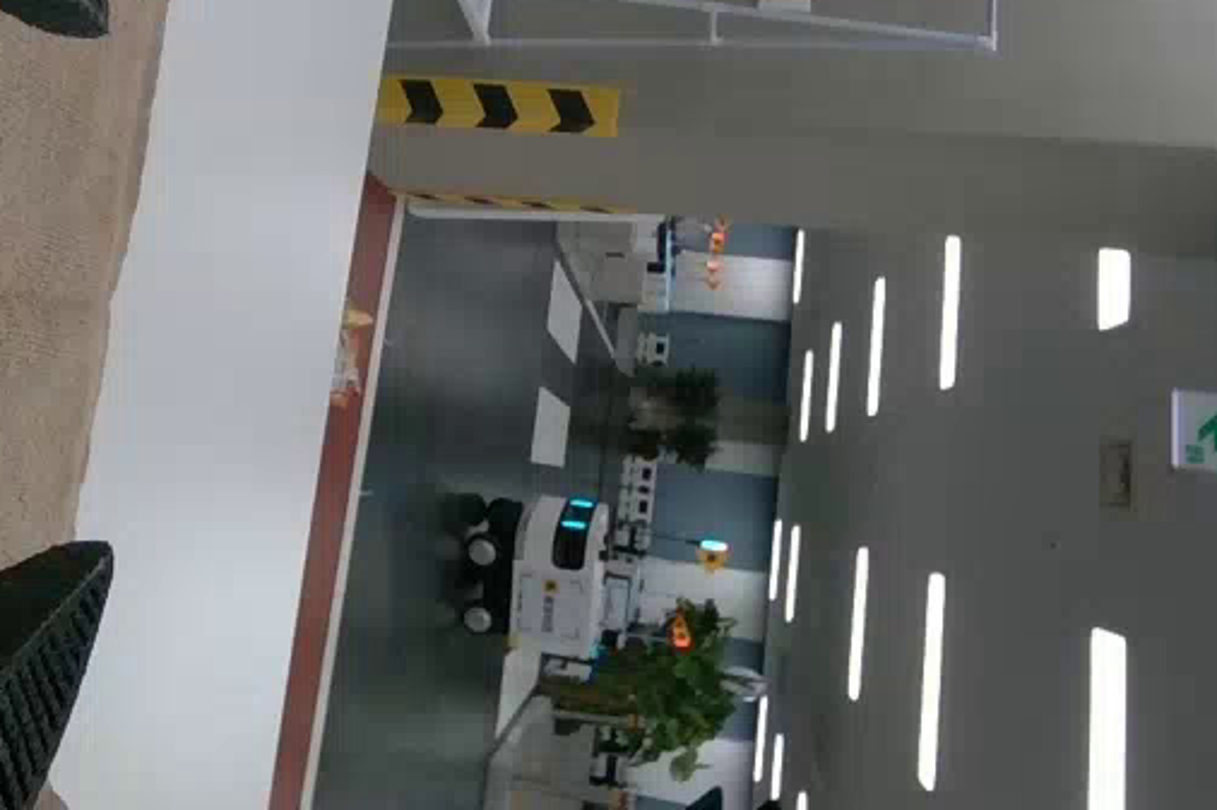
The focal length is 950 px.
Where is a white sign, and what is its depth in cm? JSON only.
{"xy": [1213, 424], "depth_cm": 270.2}
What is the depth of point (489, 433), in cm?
521.1
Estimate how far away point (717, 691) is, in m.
8.873
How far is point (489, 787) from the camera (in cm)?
611.9
